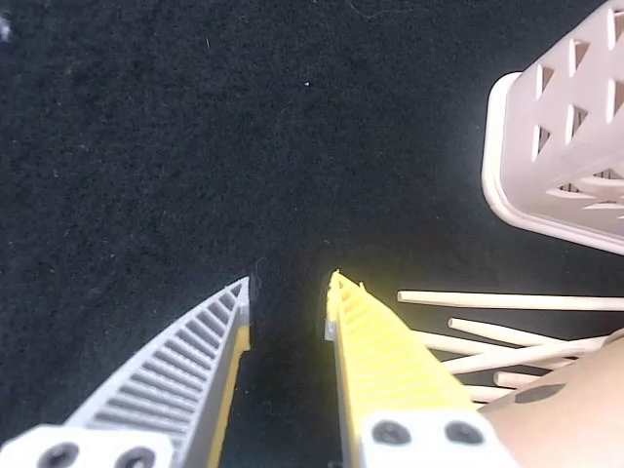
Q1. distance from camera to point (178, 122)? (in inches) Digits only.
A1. 6.4

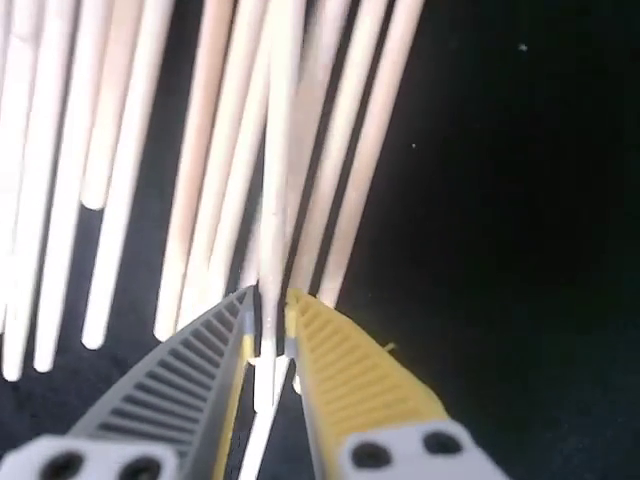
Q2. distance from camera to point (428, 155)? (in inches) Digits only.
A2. 4.9

